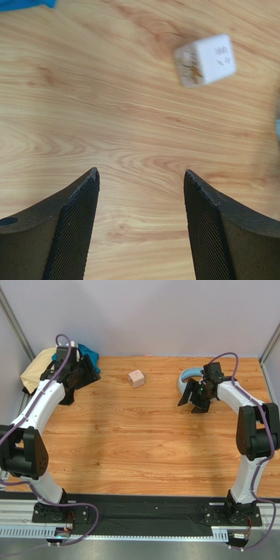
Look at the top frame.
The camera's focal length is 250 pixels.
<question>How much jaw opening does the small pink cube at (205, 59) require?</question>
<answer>Approx. 79 mm.</answer>
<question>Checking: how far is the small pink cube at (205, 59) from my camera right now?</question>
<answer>Approx. 322 mm.</answer>
